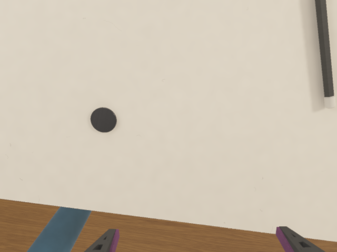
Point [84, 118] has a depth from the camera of 203 millimeters.
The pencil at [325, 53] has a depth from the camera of 175 millimeters.
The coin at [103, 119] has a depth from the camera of 200 millimeters.
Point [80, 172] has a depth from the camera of 218 millimeters.
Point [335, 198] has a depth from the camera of 221 millimeters.
